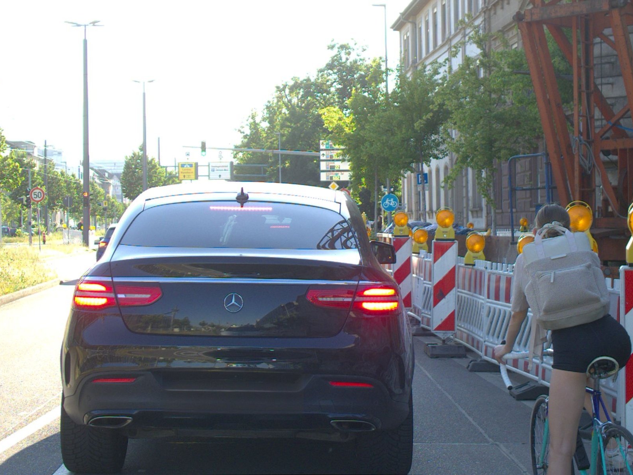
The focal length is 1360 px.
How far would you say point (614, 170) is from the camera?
16.0 metres

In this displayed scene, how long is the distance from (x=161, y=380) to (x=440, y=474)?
2071mm

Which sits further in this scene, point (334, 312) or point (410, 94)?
point (410, 94)

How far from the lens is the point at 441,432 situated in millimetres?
9865

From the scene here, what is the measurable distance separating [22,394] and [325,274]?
5299 millimetres

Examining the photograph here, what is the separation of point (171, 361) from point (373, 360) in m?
1.05

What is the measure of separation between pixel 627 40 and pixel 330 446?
829 cm

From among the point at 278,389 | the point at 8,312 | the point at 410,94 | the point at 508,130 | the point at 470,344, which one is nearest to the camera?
the point at 278,389

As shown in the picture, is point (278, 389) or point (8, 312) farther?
point (8, 312)

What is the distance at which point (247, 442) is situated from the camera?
7.33 m

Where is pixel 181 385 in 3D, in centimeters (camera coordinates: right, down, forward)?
(-70, 76, 700)

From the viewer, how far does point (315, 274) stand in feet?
23.1

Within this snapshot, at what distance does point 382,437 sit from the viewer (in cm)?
710

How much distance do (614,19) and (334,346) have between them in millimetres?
9999

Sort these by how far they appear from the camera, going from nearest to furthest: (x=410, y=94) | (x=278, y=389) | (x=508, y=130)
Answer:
(x=278, y=389) → (x=508, y=130) → (x=410, y=94)

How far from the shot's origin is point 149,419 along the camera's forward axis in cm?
694

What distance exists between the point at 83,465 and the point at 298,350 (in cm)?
168

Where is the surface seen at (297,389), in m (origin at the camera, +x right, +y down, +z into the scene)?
(-0.10, 0.78, 7.00)

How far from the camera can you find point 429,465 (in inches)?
339

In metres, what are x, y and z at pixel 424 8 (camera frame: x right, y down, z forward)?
(5.39, -11.29, 67.44)

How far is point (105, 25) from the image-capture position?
73.7 metres

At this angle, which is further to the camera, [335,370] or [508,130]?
[508,130]

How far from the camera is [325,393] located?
7.00m
